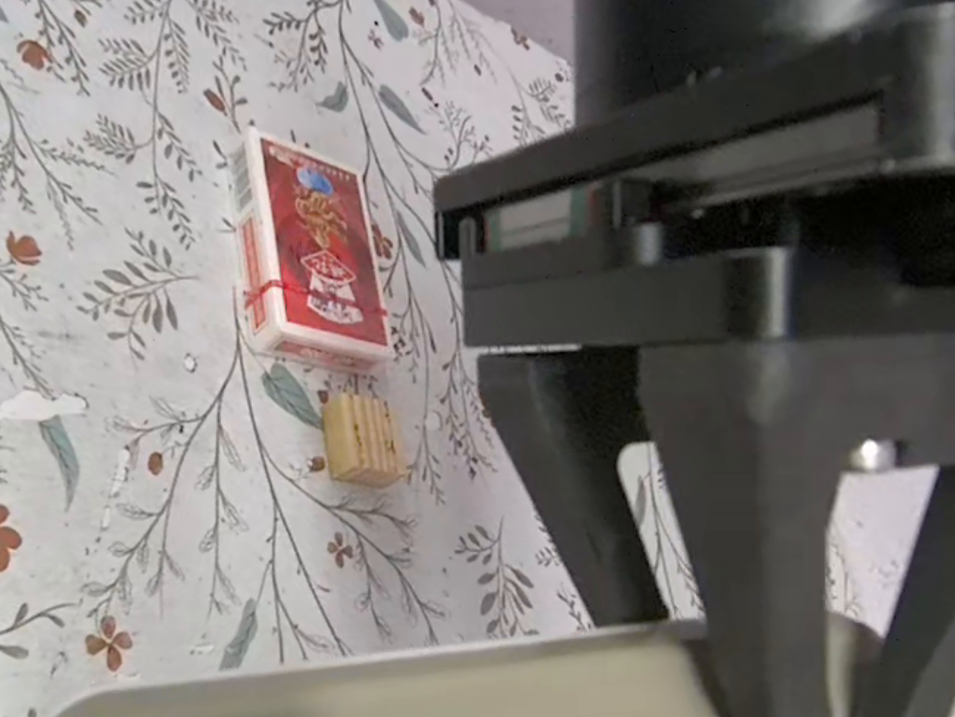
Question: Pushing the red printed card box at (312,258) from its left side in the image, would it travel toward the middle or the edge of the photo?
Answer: the middle

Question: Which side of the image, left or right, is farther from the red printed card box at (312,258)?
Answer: right

